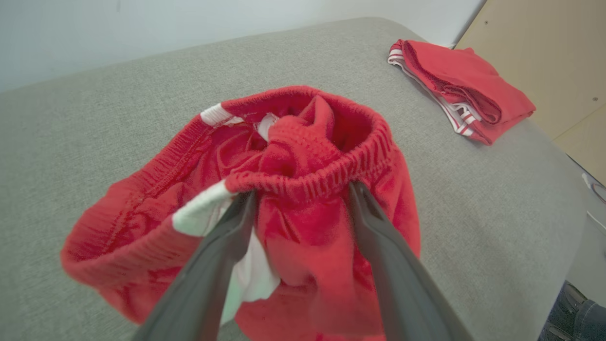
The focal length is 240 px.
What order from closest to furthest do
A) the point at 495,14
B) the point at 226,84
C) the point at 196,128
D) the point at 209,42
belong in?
the point at 196,128 < the point at 226,84 < the point at 209,42 < the point at 495,14

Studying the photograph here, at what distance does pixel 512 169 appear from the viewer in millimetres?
291

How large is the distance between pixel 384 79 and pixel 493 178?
0.183 metres

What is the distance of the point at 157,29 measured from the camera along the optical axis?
1.289ft

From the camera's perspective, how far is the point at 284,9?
1.674ft

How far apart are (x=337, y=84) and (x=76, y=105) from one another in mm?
270

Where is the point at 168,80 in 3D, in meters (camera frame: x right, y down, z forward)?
(-0.145, -0.097, 0.252)

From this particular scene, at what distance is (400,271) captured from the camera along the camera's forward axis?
0.066m

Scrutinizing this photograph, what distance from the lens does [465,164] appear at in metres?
0.269

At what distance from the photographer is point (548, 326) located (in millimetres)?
204

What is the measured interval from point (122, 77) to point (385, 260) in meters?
0.303

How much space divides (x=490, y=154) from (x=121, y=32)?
56.1 centimetres

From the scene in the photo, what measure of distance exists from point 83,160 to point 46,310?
0.349 ft

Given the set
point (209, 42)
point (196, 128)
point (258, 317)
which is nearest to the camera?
point (258, 317)

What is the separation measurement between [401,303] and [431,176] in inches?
8.57

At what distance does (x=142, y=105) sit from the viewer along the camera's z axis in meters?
0.221

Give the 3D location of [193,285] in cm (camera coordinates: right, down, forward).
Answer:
(-2.9, 3.1, 6.0)

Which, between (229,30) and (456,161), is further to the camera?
(229,30)

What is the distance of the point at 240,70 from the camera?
0.927 ft

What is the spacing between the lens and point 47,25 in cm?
30.1

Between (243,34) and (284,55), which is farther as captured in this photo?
(243,34)

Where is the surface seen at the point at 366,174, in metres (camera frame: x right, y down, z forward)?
(0.027, 0.002, 0.103)
